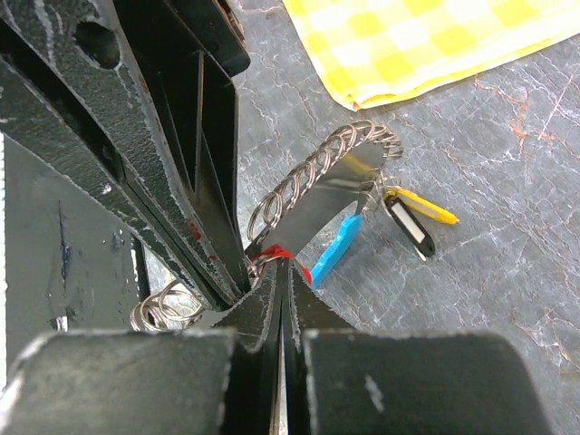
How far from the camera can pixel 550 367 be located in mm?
206

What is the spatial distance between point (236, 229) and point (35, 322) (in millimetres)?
246

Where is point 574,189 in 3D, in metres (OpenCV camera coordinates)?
(0.190, -0.019, 0.233)

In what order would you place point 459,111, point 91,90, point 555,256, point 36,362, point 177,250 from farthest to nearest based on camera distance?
point 459,111 → point 555,256 → point 177,250 → point 91,90 → point 36,362

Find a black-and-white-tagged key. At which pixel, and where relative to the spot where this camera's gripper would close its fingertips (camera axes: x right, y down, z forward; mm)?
(410, 228), offset (81, -14, 83)

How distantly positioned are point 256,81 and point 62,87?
0.247 meters

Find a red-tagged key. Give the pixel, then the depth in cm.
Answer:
(283, 251), 15.7 cm

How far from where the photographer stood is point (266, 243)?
15.0 cm

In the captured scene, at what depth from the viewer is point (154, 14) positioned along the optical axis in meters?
0.093

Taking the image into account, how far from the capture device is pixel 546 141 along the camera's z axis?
24.7cm

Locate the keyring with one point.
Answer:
(317, 168)

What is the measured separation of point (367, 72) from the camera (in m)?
0.278

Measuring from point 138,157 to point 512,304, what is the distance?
23.2 centimetres

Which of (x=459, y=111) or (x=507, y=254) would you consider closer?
(x=507, y=254)

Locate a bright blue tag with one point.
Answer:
[333, 246]

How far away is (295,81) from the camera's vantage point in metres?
0.301

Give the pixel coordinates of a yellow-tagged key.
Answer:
(424, 206)

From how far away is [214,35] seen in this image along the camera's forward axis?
4.43 inches

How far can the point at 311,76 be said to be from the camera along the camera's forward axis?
30.0 cm

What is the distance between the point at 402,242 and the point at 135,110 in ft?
0.669

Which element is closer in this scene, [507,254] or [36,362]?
[36,362]

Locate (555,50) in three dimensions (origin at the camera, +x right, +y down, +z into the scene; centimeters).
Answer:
(20.3, -12.8, 26.7)
